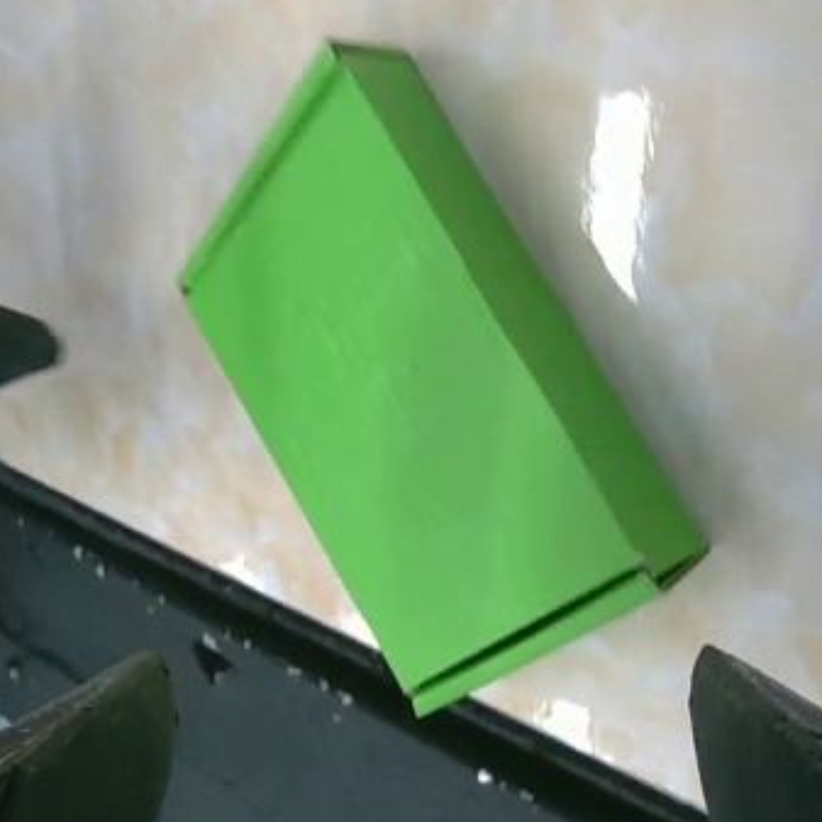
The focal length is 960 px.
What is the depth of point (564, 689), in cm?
23.7
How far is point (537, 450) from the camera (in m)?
0.19
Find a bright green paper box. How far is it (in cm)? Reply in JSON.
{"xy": [493, 513], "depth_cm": 20.1}
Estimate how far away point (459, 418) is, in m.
0.20
